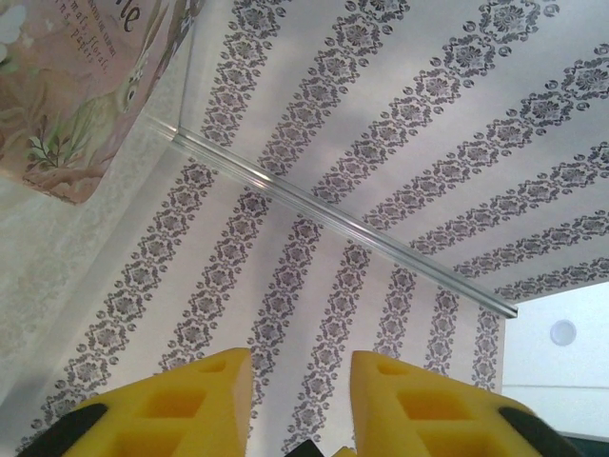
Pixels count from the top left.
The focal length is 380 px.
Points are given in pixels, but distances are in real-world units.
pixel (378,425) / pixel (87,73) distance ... 141 millimetres
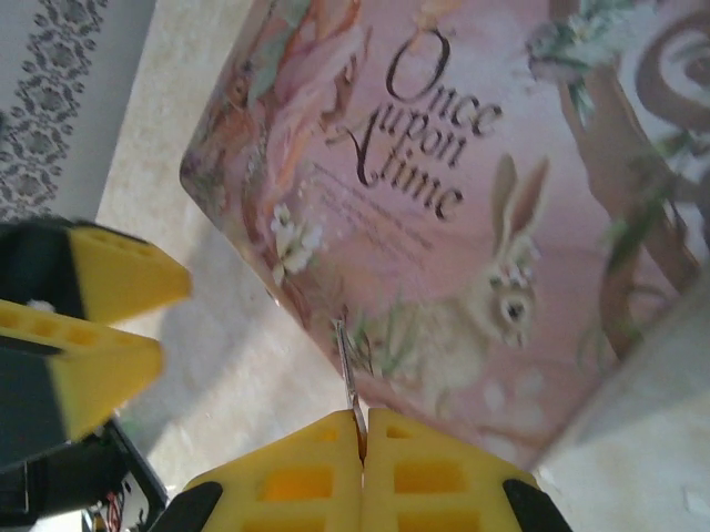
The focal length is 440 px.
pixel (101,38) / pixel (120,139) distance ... 153 millimetres
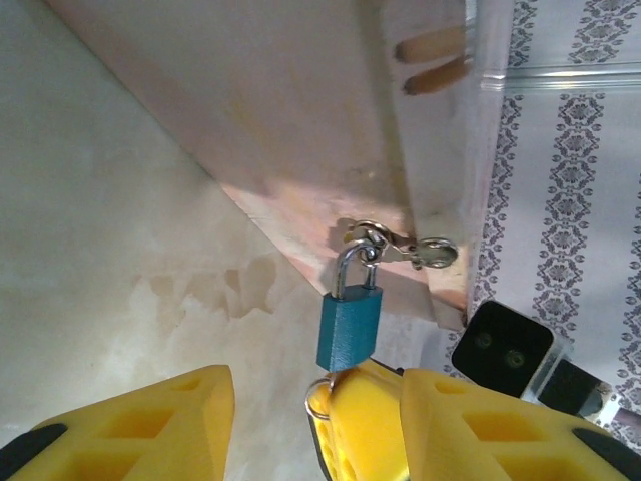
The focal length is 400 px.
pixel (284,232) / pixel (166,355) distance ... 65 millimetres
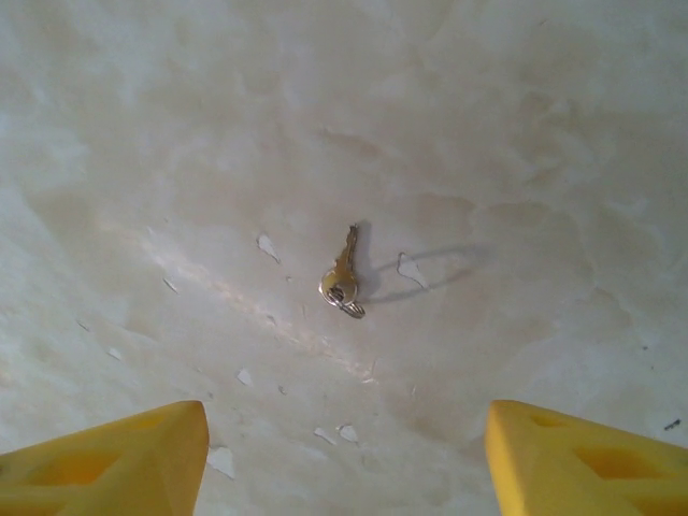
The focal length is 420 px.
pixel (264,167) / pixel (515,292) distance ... 98 millimetres
